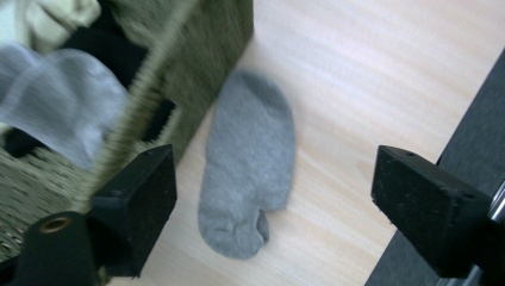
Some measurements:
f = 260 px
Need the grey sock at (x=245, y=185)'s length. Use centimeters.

15.5

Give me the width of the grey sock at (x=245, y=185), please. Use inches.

3.0

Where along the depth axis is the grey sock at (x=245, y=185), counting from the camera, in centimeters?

22.5

